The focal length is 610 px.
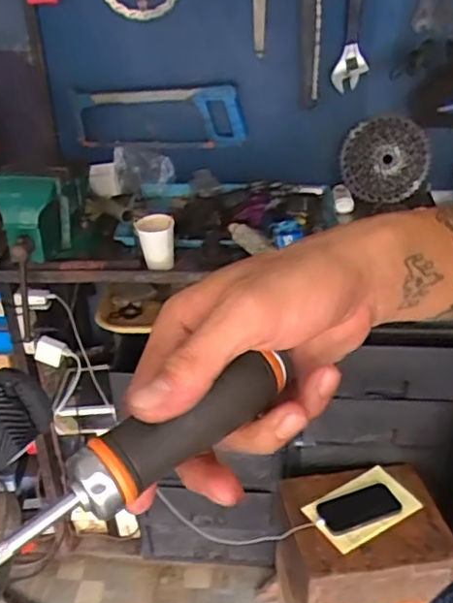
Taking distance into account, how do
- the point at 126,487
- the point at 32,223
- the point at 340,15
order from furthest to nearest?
the point at 340,15 > the point at 32,223 > the point at 126,487

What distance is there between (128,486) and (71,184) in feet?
3.160

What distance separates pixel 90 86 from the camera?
129.0cm

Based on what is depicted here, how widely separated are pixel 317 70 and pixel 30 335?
32.30 inches

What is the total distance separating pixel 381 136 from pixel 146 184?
1.776ft

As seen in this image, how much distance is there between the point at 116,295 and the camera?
1.252m

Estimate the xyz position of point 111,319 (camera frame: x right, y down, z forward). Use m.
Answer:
(-0.234, 0.036, 1.232)

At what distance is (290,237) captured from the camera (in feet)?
3.678

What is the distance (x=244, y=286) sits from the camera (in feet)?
0.866

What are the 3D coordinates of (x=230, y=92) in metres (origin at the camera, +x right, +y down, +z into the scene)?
(0.008, -0.449, 1.319)

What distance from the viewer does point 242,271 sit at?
0.275 metres

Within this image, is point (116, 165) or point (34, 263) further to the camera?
point (116, 165)

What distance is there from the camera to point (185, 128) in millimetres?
1373

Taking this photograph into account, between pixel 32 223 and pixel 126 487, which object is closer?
pixel 126 487

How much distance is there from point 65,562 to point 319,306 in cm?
158.3

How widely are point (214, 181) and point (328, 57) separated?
356 millimetres

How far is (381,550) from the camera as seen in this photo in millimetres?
1178

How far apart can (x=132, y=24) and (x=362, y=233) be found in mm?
1091

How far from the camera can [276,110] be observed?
1.366 m

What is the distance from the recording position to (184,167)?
1422mm

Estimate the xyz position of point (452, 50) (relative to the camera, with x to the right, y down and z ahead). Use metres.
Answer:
(0.456, -0.506, 1.255)

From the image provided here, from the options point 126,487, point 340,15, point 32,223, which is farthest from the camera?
point 340,15

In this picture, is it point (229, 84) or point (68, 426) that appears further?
point (68, 426)
